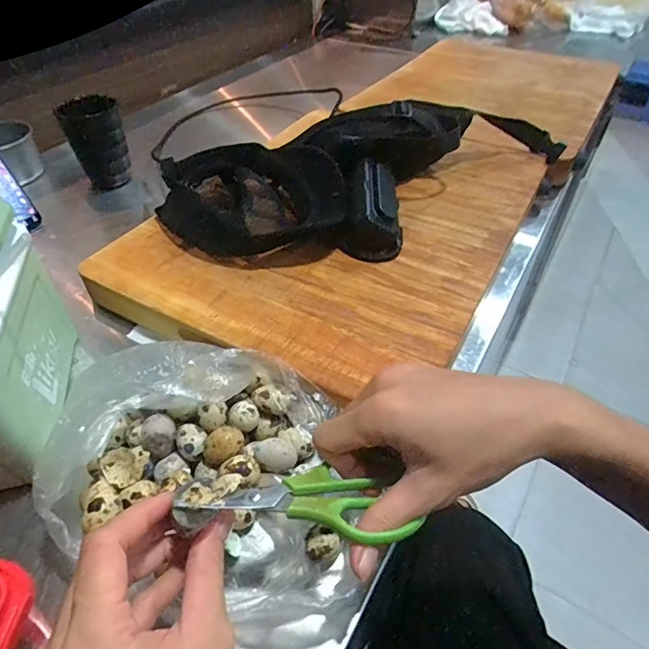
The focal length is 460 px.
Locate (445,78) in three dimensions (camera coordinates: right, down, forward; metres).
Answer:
(0.226, -0.458, 0.862)

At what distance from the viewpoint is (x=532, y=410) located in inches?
10.06

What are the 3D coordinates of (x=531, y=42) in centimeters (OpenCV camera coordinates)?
(56.1, -76.3, 125.0)

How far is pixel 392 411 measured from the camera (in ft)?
0.841

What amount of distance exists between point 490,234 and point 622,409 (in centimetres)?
121.0

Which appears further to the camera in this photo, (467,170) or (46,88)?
(46,88)

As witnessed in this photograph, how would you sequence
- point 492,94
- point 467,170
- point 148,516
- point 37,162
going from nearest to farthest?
point 148,516
point 467,170
point 37,162
point 492,94

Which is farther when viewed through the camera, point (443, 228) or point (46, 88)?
point (46, 88)

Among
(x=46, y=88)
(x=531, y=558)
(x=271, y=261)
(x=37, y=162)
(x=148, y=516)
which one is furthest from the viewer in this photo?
(x=531, y=558)

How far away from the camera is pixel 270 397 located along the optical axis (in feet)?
1.160

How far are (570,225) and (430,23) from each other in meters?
0.869

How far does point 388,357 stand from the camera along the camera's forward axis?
38.4 centimetres

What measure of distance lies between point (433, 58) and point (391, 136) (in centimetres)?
51.6

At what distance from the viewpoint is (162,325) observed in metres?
0.439

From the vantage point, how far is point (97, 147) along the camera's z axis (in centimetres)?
63.9

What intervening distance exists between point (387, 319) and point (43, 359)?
11.38 inches

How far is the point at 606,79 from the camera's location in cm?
83.3

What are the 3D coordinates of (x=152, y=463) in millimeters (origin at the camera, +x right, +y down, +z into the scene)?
(-127, 103, 342)

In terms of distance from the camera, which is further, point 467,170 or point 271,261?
point 467,170

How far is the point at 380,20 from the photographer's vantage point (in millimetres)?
1241

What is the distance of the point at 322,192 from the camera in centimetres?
51.6

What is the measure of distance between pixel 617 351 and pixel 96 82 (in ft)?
5.335

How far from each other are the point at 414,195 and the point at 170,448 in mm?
401
